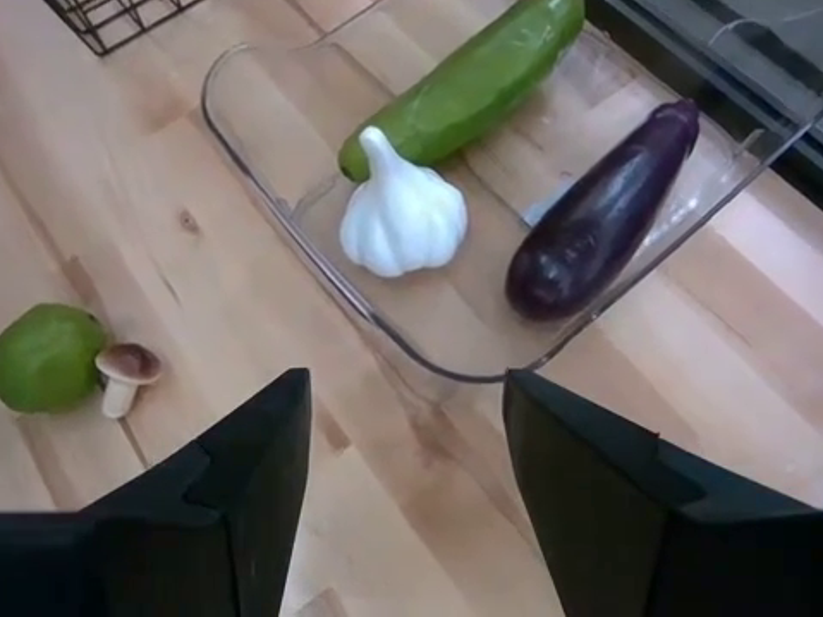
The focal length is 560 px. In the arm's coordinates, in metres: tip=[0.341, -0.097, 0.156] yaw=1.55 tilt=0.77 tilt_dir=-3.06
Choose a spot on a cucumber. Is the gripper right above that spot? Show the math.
Cucumber: at (464, 98)
Spot straight below the gripper: (425, 485)
Offset right in the image ≈ 0.026 m
Offset up in the image ≈ 0.182 m
Image right, in the arm's axes = (cos(yaw), sin(yaw)) = (cos(1.55), sin(1.55)) = (0.021, 1.000)
Image up, in the arm's axes = (-sin(yaw), cos(yaw)) = (-1.000, 0.021)
Move = offset right × image right + offset up × image up = 0.026 × (0.021, 1.000) + 0.182 × (-1.000, 0.021) = (-0.181, 0.030) m
Goal = tip + move = (0.341, -0.097) + (-0.181, 0.030) = (0.160, -0.067) m
Length of the move = √((-0.181)² + 0.030²) = 0.183 m
Lined up (within 0.02 m)? 0.183 ≥ 0.02, so no
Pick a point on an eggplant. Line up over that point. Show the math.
Eggplant: at (579, 246)
Spot straight below the gripper: (425, 485)
Offset right in the image ≈ 0.073 m
Offset up in the image ≈ 0.100 m
Image right, in the arm's axes = (cos(yaw), sin(yaw)) = (cos(1.55), sin(1.55)) = (0.021, 1.000)
Image up, in the arm's axes = (-sin(yaw), cos(yaw)) = (-1.000, 0.021)
Move = offset right × image right + offset up × image up = 0.073 × (0.021, 1.000) + 0.100 × (-1.000, 0.021) = (-0.098, 0.075) m
Goal = tip + move = (0.341, -0.097) + (-0.098, 0.075) = (0.243, -0.022) m
Length of the move = √((-0.098)² + 0.075²) = 0.123 m
Lined up already (within 0.02 m)? 0.123 ≥ 0.02, so no
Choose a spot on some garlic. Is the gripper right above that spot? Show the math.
Garlic: at (402, 224)
Spot straight below the gripper: (425, 485)
Offset right in the image ≈ -0.006 m
Offset up in the image ≈ 0.108 m
Image right, in the arm's axes = (cos(yaw), sin(yaw)) = (cos(1.55), sin(1.55)) = (0.021, 1.000)
Image up, in the arm's axes = (-sin(yaw), cos(yaw)) = (-1.000, 0.021)
Move = offset right × image right + offset up × image up = -0.006 × (0.021, 1.000) + 0.108 × (-1.000, 0.021) = (-0.108, -0.004) m
Goal = tip + move = (0.341, -0.097) + (-0.108, -0.004) = (0.233, -0.101) m
Length of the move = √((-0.108)² + (-0.004)²) = 0.108 m
Lined up (within 0.02 m)? 0.108 ≥ 0.02, so no
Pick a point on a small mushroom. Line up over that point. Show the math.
Small mushroom: at (128, 365)
Spot straight below the gripper: (425, 485)
Offset right in the image ≈ -0.137 m
Offset up in the image ≈ 0.052 m
Image right, in the arm's axes = (cos(yaw), sin(yaw)) = (cos(1.55), sin(1.55)) = (0.021, 1.000)
Image up, in the arm's axes = (-sin(yaw), cos(yaw)) = (-1.000, 0.021)
Move = offset right × image right + offset up × image up = -0.137 × (0.021, 1.000) + 0.052 × (-1.000, 0.021) = (-0.055, -0.136) m
Goal = tip + move = (0.341, -0.097) + (-0.055, -0.136) = (0.286, -0.233) m
Length of the move = √((-0.055)² + (-0.136)²) = 0.147 m
Lined up already (within 0.02 m)? 0.147 ≥ 0.02, so no
